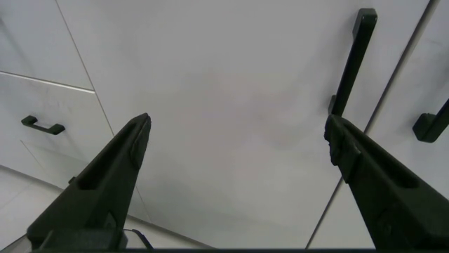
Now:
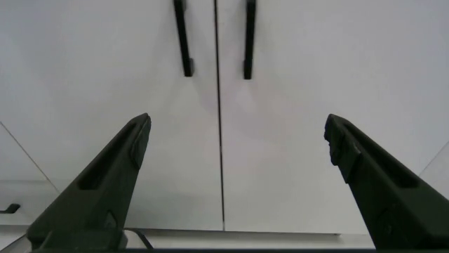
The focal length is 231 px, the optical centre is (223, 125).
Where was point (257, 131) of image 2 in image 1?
hidden
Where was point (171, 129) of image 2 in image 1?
[278, 166]
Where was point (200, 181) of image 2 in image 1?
[287, 223]
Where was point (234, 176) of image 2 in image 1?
[332, 230]
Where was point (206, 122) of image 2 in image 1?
[326, 170]
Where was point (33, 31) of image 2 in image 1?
[163, 40]
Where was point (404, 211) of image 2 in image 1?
on the gripper
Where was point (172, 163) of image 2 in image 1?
[263, 198]
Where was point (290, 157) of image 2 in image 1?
hidden
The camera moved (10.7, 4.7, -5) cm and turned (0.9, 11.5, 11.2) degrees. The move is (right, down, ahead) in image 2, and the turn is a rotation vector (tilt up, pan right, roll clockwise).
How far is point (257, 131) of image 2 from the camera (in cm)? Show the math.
Match in image 1: hidden, so can't triangulate
Depth by eye ≈ 37.3 cm
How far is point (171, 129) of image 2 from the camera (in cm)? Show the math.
Match in image 1: (278, 166)
Lens distortion: small
With the camera's turn undone = (278, 166) rotated by (-0.9, -11.5, -11.2) degrees = (238, 162)
Disparity in x = 238 - 171 = 67 px
Pixels from centre = 238 - 223 = 15 px
Depth = (focal length * move right - pixels from centre * move ahead) / disparity = (231 * 10.7 - 15 * (-5)) / 67 = (2471.7 - (-75)) / 67 = 2546.7 / 67 = 38.0 cm
